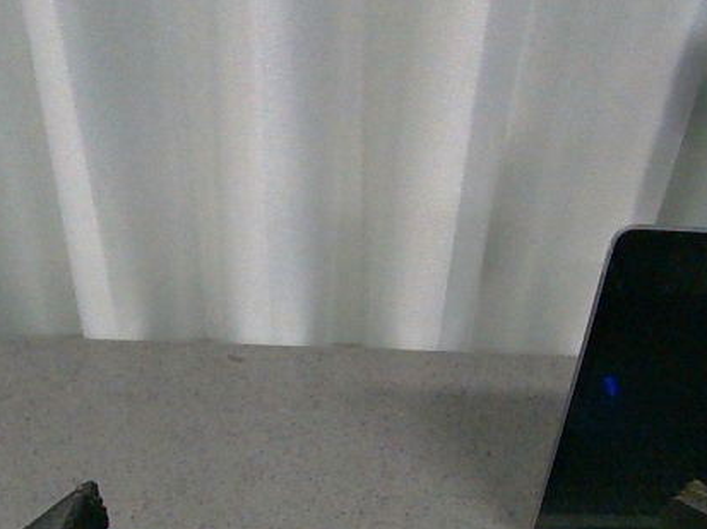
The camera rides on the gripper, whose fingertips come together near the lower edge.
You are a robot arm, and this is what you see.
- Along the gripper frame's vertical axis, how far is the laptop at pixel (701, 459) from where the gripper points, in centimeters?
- Down by 17.9 centimetres.
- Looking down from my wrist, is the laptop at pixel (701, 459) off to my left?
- No.
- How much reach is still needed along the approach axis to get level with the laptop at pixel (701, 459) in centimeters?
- Roughly 24.0 centimetres.
